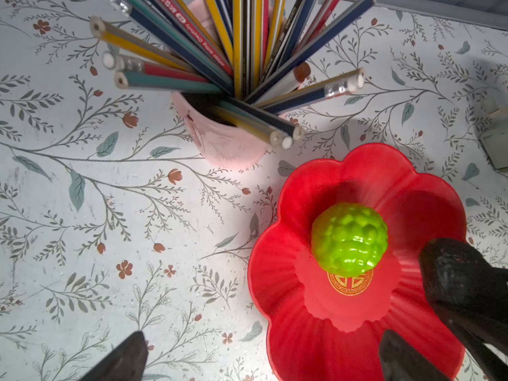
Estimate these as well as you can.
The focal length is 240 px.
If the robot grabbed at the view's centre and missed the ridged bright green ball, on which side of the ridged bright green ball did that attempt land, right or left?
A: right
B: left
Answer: B: left
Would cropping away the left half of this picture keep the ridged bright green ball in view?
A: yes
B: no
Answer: A: yes
